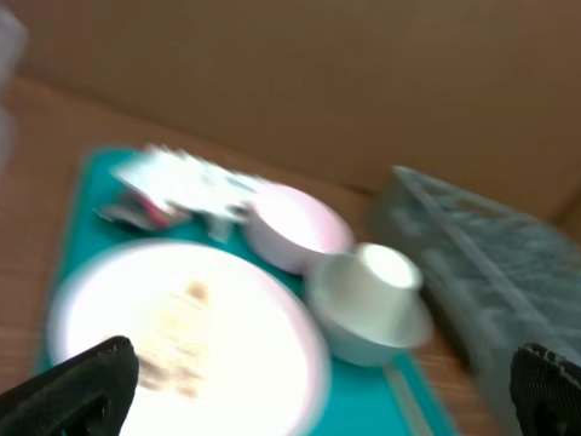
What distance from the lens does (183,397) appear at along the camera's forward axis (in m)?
0.258

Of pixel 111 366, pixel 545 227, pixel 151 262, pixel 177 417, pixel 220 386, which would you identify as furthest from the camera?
pixel 545 227

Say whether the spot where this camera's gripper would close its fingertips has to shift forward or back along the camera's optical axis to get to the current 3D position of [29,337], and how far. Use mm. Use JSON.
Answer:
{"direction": "forward", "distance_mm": 159}

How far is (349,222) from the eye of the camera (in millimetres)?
595

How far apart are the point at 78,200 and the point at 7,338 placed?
149mm

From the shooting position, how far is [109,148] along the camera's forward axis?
459 mm

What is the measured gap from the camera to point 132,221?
0.353 m

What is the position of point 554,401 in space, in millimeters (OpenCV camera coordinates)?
(53, 37, 73)

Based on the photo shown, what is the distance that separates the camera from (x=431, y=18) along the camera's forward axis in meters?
0.562

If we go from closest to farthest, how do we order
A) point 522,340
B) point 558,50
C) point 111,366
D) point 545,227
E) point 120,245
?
point 111,366 < point 120,245 < point 522,340 < point 558,50 < point 545,227

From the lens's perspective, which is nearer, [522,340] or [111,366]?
[111,366]

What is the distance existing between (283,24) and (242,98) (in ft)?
0.372

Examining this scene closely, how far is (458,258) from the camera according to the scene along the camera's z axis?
477 millimetres

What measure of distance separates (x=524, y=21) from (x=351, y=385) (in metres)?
0.620

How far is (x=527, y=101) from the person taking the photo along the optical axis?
694 millimetres

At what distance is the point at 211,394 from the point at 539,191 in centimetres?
88.7

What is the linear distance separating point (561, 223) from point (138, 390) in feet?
3.250

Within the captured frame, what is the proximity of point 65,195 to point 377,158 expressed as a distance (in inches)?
19.31

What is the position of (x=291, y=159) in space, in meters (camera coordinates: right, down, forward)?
(0.003, -0.096, 0.649)

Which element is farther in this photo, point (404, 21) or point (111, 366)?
point (404, 21)

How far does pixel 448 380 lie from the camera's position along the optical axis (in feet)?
1.298

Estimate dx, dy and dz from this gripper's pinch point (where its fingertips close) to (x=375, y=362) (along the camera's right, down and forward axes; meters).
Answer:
(0.068, 0.094, 0.247)

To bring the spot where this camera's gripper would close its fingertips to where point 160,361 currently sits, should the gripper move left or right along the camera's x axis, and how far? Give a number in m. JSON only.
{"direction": "left", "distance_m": 0.094}

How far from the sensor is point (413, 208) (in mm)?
560

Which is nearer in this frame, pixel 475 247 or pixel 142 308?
pixel 142 308

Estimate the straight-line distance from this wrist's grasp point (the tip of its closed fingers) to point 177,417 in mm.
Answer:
192

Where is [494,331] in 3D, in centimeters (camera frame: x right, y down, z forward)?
(22.5, 12.5, 41.2)
